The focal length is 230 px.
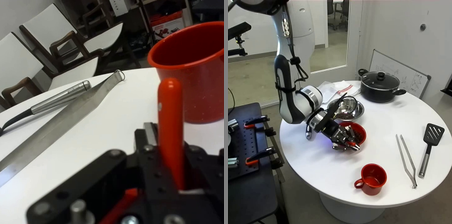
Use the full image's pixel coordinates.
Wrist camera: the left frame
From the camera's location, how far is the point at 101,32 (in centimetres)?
216.1

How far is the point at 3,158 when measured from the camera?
1.265ft

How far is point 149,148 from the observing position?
12.6 centimetres

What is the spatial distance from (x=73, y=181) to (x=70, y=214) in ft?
0.055

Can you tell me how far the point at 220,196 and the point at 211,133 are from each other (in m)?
0.161

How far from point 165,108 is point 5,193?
0.283 metres

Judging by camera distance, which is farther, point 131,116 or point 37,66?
point 37,66

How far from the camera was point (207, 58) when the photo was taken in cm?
19.8

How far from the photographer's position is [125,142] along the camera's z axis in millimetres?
282

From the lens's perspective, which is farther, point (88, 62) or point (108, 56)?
point (108, 56)

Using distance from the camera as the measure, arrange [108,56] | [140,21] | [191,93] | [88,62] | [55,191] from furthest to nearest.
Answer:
[140,21] > [108,56] > [88,62] > [191,93] > [55,191]

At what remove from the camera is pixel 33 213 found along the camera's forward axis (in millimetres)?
80

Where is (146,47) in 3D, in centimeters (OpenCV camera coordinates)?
(35.9, -66.3, 233.8)

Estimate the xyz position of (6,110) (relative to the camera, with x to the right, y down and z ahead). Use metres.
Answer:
(-0.257, -0.003, 0.555)

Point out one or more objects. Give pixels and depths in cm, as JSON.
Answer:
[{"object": "spoon", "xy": [170, 124], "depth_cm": 11.6}]

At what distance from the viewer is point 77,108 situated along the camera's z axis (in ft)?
1.237

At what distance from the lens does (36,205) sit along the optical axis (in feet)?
0.278
